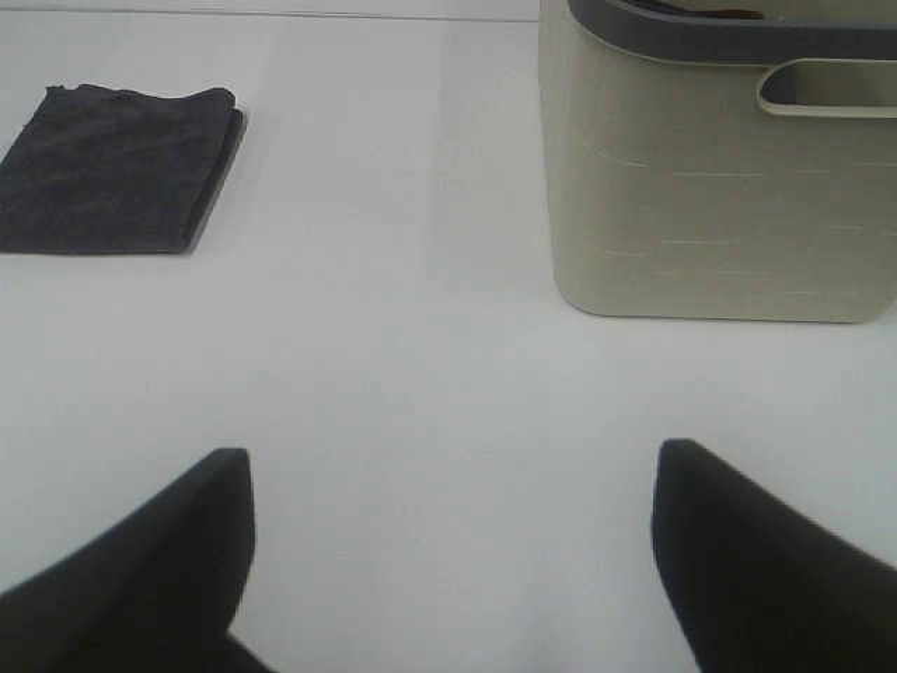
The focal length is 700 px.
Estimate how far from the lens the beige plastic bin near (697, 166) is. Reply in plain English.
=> About 348 millimetres.
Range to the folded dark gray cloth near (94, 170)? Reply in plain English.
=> 520 millimetres from the camera.
